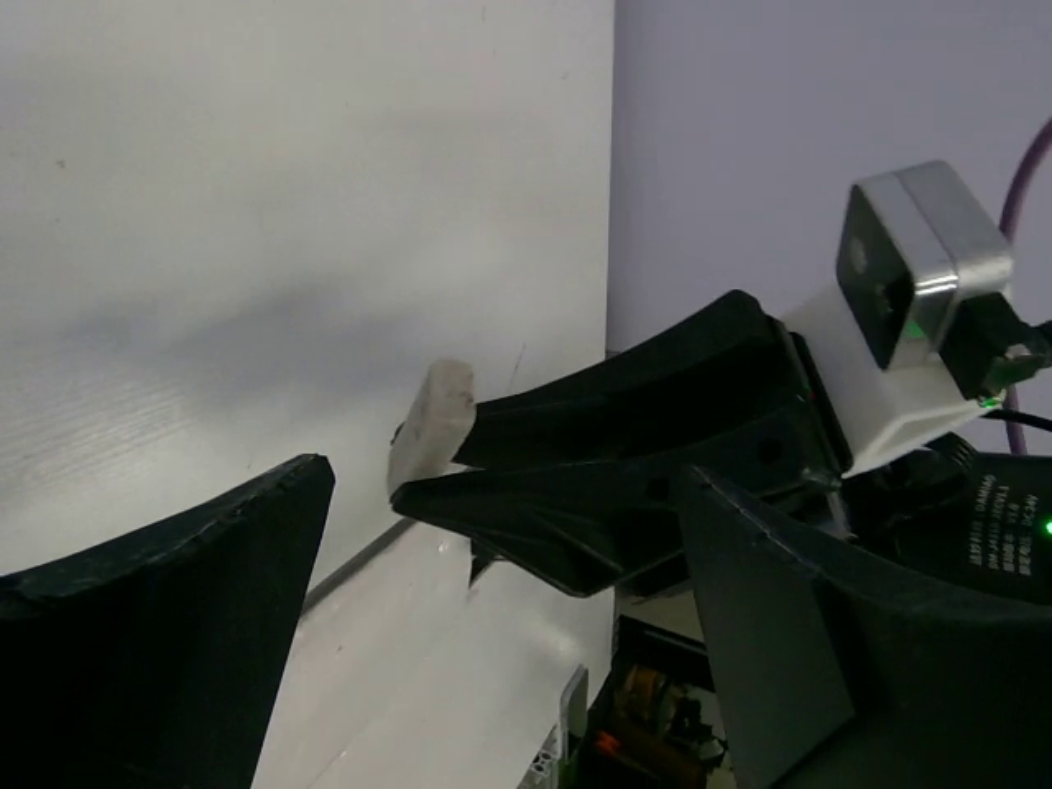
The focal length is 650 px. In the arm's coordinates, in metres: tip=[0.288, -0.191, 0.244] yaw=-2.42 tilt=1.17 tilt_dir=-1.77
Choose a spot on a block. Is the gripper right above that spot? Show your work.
Block: at (431, 431)
Where the gripper would land: left of the picture
Error right in the picture ≈ 0.032 m
Error up in the picture ≈ -0.008 m
Picture right, in the arm's axes = (cos(yaw), sin(yaw)) = (cos(-2.42), sin(-2.42)) = (-0.751, -0.661)
Picture up, in the arm's axes = (-sin(yaw), cos(yaw)) = (0.661, -0.751)
Move = error right × picture right + error up × picture up = 0.032 × (-0.751, -0.661) + (-0.008) × (0.661, -0.751) = (-0.029, -0.015) m
Target = tip + move = (0.288, -0.191) + (-0.029, -0.015) = (0.259, -0.206) m
Distance to move = √((-0.029)² + (-0.015)²) = 0.033 m
Lined up (within 0.02 m)? 0.033 ≥ 0.02, so no
